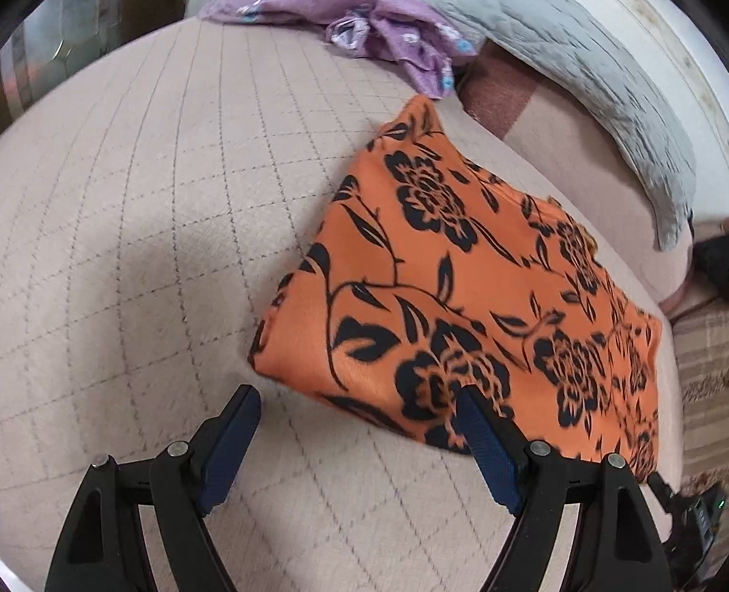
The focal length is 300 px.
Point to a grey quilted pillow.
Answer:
[589,75]

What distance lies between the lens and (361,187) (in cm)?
16.4

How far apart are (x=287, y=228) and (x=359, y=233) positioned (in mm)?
48

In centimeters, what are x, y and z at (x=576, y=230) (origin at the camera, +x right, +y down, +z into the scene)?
(22.4, -7.1, 24.7)

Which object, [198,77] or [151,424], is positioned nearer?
[151,424]

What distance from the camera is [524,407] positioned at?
142mm

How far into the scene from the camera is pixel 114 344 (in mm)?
105

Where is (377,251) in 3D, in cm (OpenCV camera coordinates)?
(0.6, -2.3, 15.0)

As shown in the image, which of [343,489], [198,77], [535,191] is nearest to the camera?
[343,489]

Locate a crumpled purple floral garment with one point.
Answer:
(387, 27)

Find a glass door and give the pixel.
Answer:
(35, 51)

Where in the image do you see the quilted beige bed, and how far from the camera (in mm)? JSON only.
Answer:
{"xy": [141, 229], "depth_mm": 132}

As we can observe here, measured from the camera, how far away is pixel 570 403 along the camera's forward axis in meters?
0.153

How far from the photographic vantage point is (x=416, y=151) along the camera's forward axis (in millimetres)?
203

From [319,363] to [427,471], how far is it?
0.089 meters

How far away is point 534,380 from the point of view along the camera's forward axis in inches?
6.03

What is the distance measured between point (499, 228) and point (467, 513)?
0.208 m

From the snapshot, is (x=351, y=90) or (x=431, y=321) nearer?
(x=431, y=321)

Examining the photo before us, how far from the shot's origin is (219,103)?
0.197 metres

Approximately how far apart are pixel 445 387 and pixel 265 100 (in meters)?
0.268

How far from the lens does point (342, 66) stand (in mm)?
298
